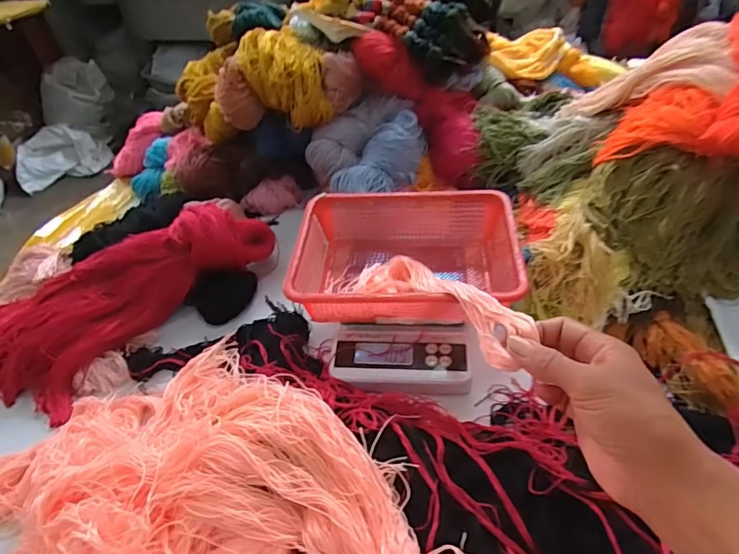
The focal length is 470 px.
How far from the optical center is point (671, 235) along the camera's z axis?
0.537m

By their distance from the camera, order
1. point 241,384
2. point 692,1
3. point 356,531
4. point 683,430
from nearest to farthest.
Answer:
1. point 683,430
2. point 356,531
3. point 241,384
4. point 692,1

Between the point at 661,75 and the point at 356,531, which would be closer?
the point at 356,531

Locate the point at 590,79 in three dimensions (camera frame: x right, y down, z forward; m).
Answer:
(0.400, -0.359, 0.860)

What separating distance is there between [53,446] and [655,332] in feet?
2.074

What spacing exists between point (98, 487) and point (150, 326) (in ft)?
0.756

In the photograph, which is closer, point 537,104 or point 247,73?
point 247,73

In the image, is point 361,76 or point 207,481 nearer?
point 207,481

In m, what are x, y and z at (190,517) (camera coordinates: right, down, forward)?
(-0.143, 0.192, 0.379)

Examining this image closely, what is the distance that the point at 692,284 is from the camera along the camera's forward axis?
533mm

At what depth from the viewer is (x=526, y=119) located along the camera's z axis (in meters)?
0.710

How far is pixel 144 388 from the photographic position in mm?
540

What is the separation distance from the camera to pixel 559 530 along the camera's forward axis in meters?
0.367

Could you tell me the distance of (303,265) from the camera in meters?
0.541

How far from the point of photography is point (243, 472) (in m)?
0.391

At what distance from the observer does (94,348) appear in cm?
55.7

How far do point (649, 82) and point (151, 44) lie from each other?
8.291 feet

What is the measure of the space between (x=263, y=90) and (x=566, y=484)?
1.996 ft

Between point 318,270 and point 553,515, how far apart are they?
34.9 cm

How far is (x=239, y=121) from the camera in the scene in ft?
2.291

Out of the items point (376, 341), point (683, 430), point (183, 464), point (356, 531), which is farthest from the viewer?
point (376, 341)

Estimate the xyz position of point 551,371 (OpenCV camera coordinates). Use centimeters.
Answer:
(11.9, 6.1, 30.8)

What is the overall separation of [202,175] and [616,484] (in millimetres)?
694
